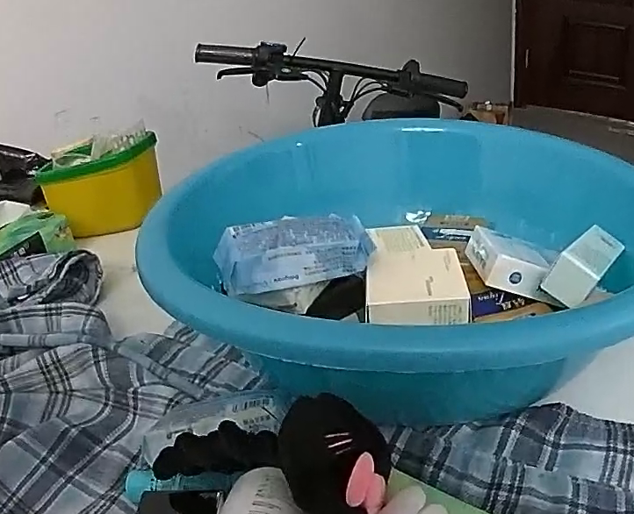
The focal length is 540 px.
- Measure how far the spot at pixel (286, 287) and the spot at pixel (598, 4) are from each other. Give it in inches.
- ~158.5 inches.
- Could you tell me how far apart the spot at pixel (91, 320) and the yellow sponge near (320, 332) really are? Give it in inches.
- Not in frame.
